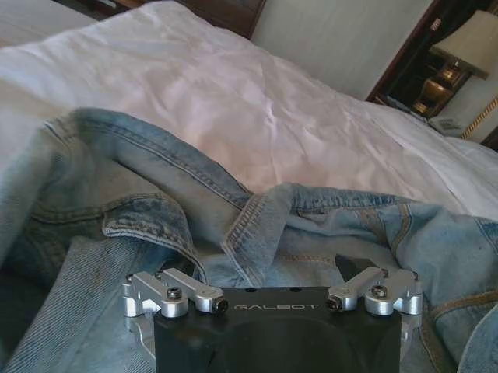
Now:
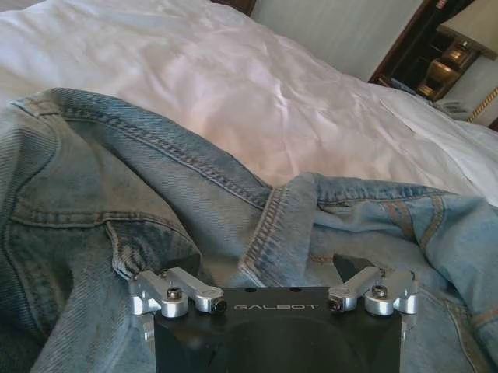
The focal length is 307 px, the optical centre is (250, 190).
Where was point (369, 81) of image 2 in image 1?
[366, 99]
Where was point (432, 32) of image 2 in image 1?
[426, 52]
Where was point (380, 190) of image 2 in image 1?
[353, 199]
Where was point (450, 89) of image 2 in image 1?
[444, 107]
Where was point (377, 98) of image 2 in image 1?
[369, 115]
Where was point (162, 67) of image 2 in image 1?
[162, 90]
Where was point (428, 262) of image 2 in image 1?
[397, 263]
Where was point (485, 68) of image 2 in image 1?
[477, 87]
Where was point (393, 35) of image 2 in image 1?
[389, 55]
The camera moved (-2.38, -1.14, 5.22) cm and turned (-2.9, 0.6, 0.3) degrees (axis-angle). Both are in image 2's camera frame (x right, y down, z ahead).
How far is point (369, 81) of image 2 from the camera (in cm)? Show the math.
In image 1: (366, 99)
Lens distortion: small
Without the rotation = (366, 99) rotated by (2.9, -0.6, -0.3) degrees = (364, 82)
Parallax in x = 364 - 369 = -5 px, too small to triangulate
Depth ≈ 344.1 cm
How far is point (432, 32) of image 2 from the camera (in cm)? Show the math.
In image 1: (426, 52)
Lens distortion: small
Without the rotation = (426, 52) rotated by (2.9, -0.6, -0.3) degrees = (425, 33)
Parallax in x = 425 - 432 = -7 px, too small to triangulate
Depth ≈ 305.6 cm
